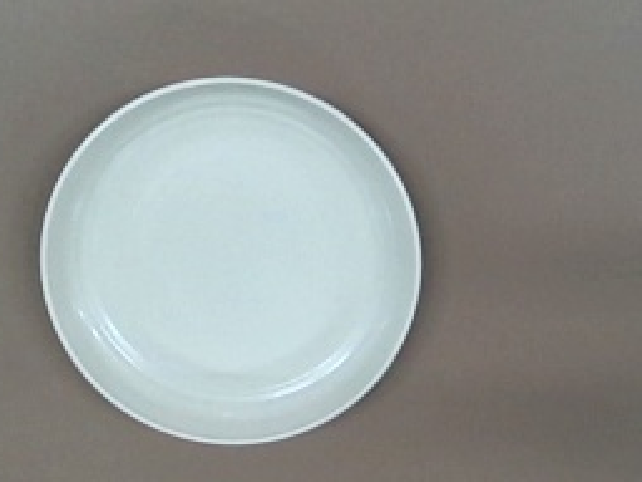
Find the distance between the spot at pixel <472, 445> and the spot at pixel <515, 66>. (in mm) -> 216 mm
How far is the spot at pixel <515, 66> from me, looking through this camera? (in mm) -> 511 mm
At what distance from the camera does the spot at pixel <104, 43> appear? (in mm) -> 508 mm
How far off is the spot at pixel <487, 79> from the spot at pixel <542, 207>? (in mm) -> 76 mm
